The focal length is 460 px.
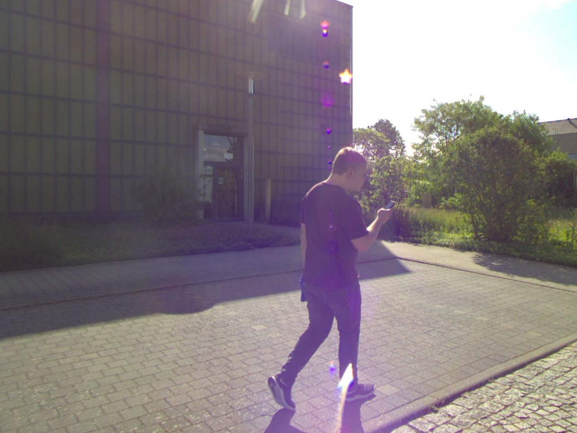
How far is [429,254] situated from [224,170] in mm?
12859

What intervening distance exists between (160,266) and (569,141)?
228ft

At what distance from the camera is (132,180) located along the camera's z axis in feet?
54.6

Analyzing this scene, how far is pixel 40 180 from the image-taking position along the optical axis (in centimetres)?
1511

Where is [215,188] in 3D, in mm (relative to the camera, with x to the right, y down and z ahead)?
(-2853, -1068, 18599)

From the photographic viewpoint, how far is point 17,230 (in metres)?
8.88

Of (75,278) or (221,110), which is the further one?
(221,110)

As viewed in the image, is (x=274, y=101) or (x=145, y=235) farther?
(x=274, y=101)

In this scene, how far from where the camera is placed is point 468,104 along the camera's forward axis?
26.0 metres

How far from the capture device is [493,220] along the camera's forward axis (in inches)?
473

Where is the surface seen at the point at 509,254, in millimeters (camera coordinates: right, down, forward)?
(5006, 817, 10156)

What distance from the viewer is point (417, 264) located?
29.6 feet

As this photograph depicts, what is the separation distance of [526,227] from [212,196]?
1145 centimetres

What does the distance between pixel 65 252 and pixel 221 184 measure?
12.4 meters

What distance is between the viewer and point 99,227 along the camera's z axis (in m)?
14.6

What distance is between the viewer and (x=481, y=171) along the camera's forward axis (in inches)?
430

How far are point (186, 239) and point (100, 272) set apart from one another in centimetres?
391

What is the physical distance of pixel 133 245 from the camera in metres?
10.6

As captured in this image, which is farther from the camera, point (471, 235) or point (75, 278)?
point (471, 235)

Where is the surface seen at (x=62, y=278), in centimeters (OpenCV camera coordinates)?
(-347, 91, 756)

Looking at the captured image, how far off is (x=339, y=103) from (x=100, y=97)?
10.8m

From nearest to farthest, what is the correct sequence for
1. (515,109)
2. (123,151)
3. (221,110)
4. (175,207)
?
(175,207) < (123,151) < (221,110) < (515,109)

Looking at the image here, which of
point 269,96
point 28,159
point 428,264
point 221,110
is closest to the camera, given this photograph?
point 428,264
